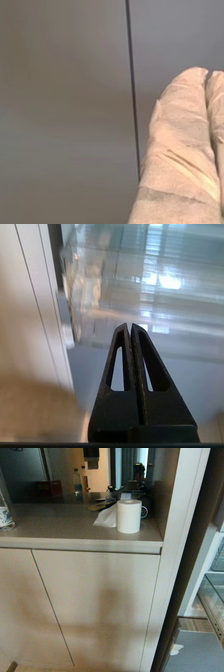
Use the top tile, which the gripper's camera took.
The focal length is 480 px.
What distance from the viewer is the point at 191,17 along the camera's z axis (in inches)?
22.74

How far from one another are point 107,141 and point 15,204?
252mm

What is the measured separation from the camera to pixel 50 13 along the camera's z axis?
23.35 inches

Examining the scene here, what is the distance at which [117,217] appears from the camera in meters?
0.901

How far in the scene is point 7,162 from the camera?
80.7cm

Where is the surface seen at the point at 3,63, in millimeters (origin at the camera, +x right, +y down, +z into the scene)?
(-143, -64, 655)

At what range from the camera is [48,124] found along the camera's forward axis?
73.5 centimetres

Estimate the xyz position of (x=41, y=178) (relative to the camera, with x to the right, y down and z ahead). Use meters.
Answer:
(-0.118, 0.114, 0.835)

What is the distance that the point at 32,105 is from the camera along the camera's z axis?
709 millimetres

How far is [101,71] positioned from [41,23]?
103 millimetres

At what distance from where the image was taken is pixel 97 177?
0.823 m

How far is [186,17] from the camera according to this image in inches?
22.76

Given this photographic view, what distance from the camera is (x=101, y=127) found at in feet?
2.405

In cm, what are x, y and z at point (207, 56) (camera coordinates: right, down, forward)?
(12.4, -7.2, 61.6)

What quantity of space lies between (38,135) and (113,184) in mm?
166

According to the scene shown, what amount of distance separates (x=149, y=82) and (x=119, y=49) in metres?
0.067
